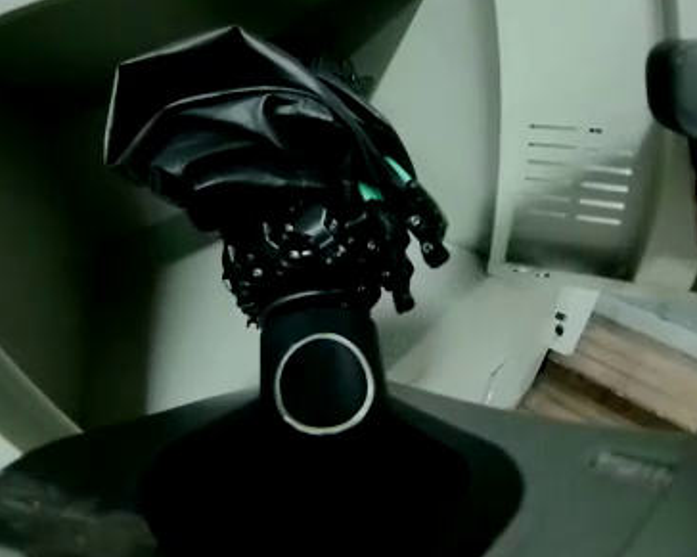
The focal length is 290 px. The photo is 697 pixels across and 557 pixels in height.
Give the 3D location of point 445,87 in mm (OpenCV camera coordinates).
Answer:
(69, -126, 167)

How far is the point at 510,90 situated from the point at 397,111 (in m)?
0.088

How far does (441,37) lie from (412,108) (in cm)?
5.6

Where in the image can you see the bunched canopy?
(257,144)

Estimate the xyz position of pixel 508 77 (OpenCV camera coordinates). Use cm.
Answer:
(9.6, -11.0, 13.3)

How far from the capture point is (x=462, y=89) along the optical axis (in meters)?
0.161

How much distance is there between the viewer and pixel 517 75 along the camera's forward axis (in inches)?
5.11

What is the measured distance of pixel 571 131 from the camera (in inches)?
5.20

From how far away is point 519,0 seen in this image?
0.101 m

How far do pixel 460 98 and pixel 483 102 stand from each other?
1.6cm

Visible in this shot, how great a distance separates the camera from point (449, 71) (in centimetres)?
15.8

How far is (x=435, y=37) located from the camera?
0.480ft

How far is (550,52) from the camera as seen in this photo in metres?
0.112

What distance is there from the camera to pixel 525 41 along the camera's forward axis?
11.5 cm
